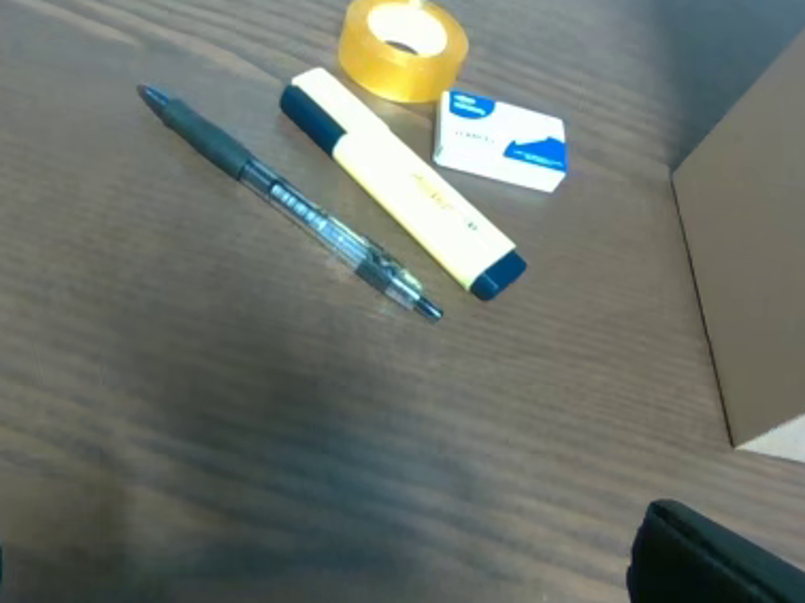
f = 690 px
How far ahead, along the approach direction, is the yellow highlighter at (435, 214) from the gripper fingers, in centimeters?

Approximately 16.9 centimeters.

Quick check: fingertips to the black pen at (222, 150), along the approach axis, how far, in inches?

Approximately 7.1 inches.

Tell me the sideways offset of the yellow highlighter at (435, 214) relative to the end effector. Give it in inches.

1.8 inches to the right.

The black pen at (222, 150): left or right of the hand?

Left.

